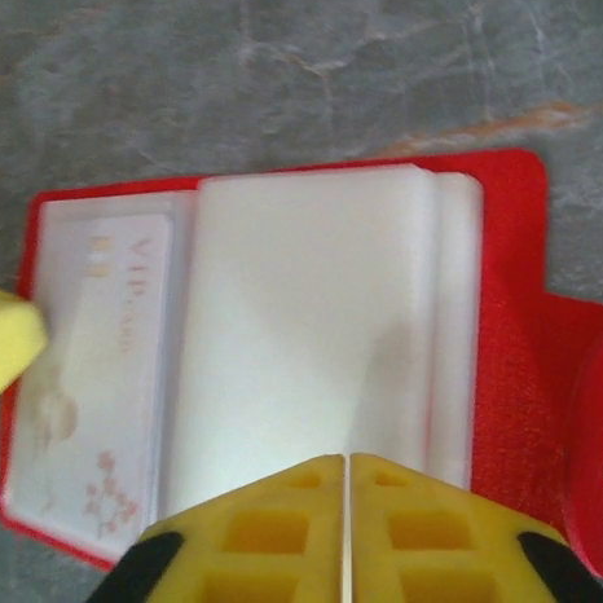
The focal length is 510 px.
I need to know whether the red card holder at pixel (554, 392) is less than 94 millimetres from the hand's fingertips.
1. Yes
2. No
1
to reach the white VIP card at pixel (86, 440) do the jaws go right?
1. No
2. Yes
1
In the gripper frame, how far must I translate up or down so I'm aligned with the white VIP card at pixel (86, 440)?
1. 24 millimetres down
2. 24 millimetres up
1
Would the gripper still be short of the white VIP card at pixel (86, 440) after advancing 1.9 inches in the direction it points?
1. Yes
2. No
2
